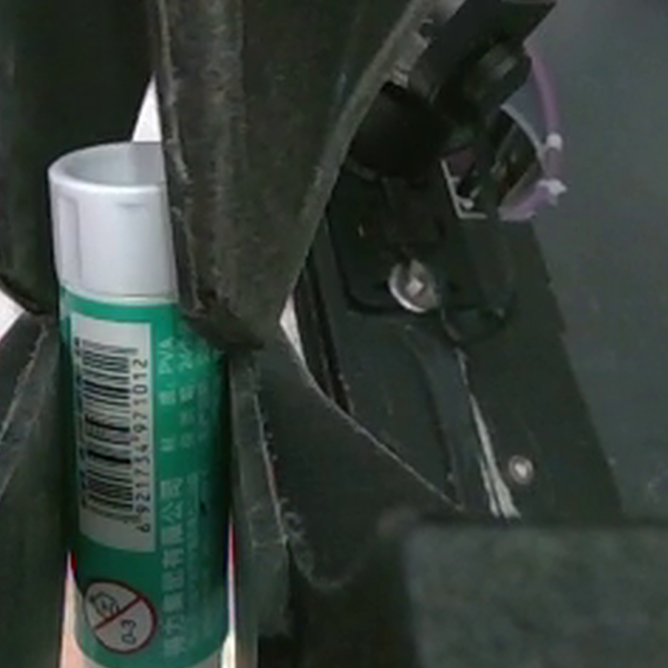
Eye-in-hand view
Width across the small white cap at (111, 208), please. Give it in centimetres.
It's about 1.2 centimetres across.
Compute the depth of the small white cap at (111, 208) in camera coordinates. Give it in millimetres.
115 millimetres from the camera.
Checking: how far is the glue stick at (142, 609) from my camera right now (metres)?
Around 0.043 metres.
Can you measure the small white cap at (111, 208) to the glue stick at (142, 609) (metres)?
I get 0.074 metres.
